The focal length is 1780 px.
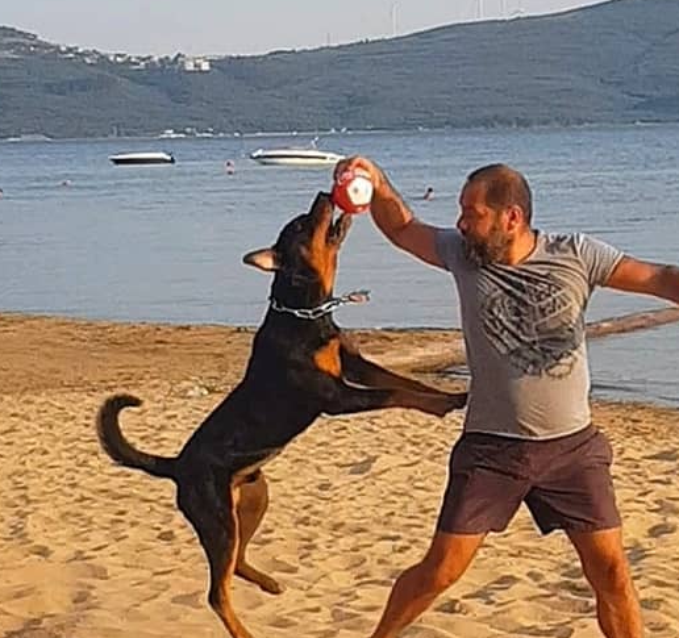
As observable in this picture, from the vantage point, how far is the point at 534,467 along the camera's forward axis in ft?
17.6

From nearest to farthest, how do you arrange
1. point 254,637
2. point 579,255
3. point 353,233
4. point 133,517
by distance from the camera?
point 579,255 < point 254,637 < point 133,517 < point 353,233

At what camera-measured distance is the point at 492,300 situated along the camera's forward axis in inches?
210

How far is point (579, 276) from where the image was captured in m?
5.35

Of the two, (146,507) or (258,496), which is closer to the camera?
(258,496)

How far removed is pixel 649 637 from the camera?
6769 mm

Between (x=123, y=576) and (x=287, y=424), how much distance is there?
2.36m

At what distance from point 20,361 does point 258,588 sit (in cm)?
1184

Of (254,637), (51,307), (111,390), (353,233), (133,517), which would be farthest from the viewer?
(353,233)

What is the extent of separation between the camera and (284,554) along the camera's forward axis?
8346 mm

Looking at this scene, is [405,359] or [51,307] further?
[51,307]

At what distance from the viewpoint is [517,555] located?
818cm

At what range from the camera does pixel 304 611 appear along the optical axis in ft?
23.9

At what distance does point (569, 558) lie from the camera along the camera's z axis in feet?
26.7

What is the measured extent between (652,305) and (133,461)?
18.1m

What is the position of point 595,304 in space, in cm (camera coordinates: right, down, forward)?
(347, -20, 2418)

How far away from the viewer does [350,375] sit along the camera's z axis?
231 inches

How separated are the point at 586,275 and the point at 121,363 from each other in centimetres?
1401

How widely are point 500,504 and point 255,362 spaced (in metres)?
0.97

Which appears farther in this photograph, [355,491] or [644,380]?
[644,380]

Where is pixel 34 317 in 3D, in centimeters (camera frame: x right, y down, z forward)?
(-422, -1, 2483)

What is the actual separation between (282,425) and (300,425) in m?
0.06

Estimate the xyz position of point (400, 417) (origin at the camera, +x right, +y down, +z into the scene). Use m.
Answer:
(0.45, 0.73, 13.18)
